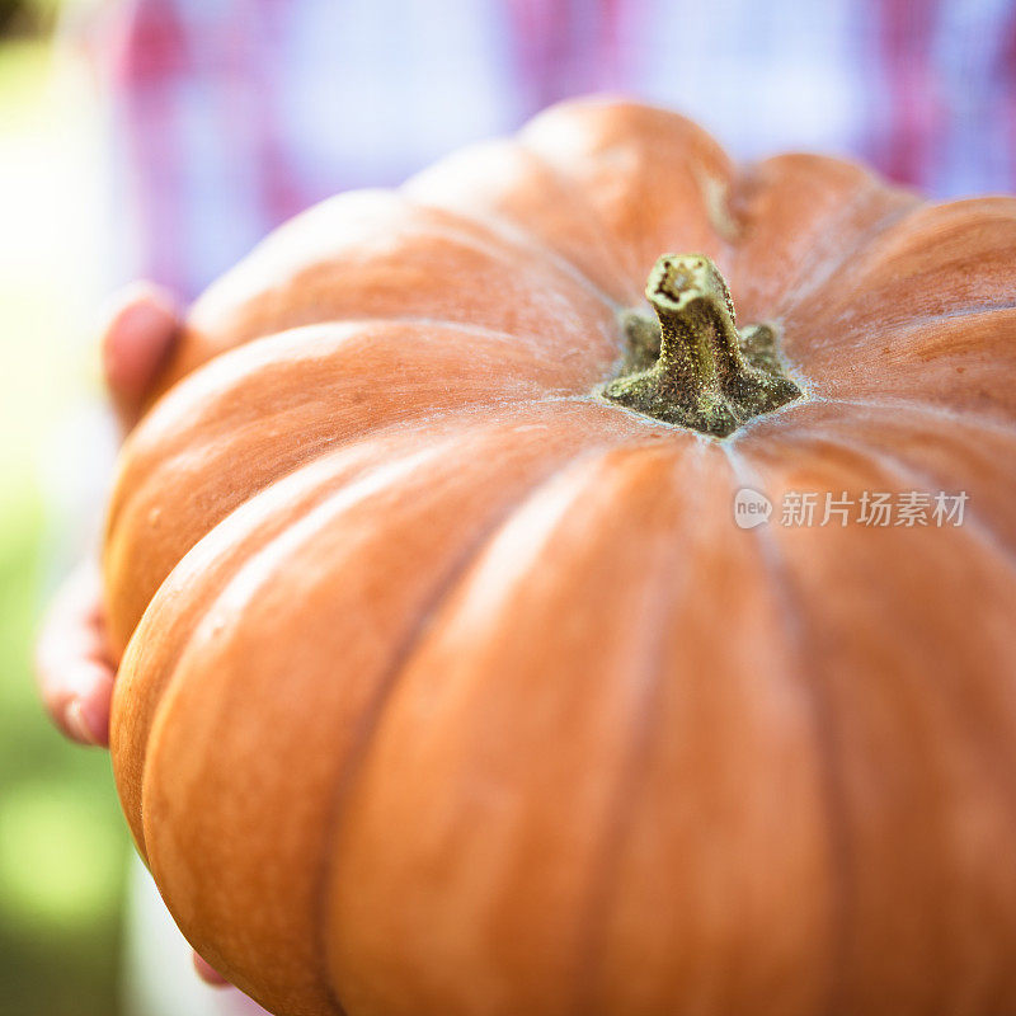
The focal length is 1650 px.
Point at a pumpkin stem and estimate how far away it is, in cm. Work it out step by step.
Location: (697, 353)
Opposite edges: (649, 274), (743, 422)
Span in pixels = √((743 − 649)² + (422 − 274)²) = 175 px
Actual span ≈ 4.2 cm
Distance = focal length × actual span / span in pixels = 1650 × 4.2 / 175 = 39.6 cm
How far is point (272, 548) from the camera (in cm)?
37.1
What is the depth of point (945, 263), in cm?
41.3
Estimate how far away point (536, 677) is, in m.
0.339
